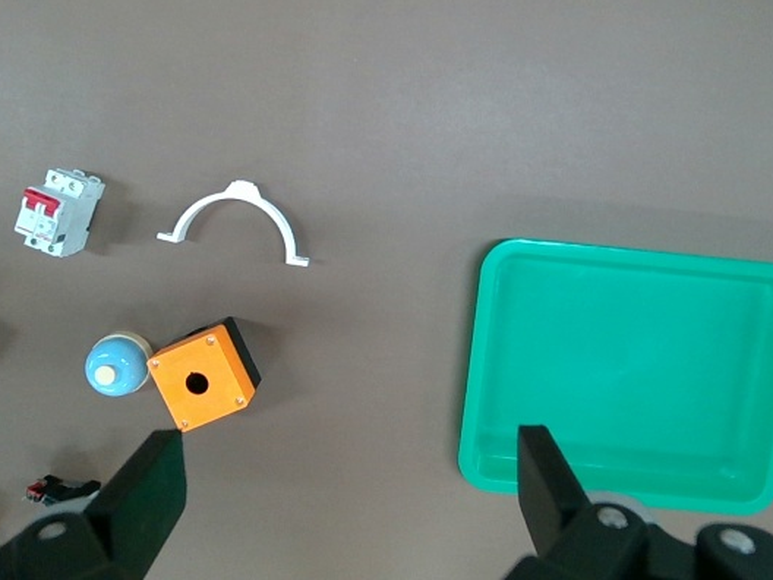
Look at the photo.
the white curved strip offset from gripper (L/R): 5.1 in left
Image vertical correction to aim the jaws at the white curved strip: up
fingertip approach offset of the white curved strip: 16.0 in
